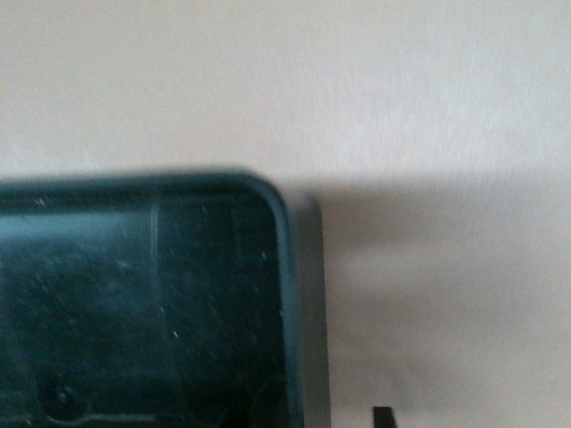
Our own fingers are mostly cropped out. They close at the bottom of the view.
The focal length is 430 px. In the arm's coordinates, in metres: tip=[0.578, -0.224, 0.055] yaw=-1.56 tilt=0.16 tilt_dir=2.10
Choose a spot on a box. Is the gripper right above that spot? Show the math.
Box: pixel (124, 335)
Going straight down, the gripper lands at: (309, 427)
Gap right in the picture ≈ -0.097 m
Gap up in the picture ≈ 0.020 m
Picture right, in the arm's axes = (cos(yaw), sin(yaw)) = (cos(-1.56), sin(-1.56)) = (0.011, -1.000)
Picture up, in the arm's axes = (-sin(yaw), cos(yaw)) = (1.000, 0.011)
Move = gap right · picture right + gap up · picture up = -0.097 · (0.011, -1.000) + 0.020 · (1.000, 0.011) = (0.019, 0.097) m
Target = tip + move = (0.578, -0.224) + (0.019, 0.097) = (0.597, -0.127) m
Distance to move = √(0.019² + 0.097²) = 0.099 m
Lined up (within 0.02 m)? 0.099 ≥ 0.02, so no
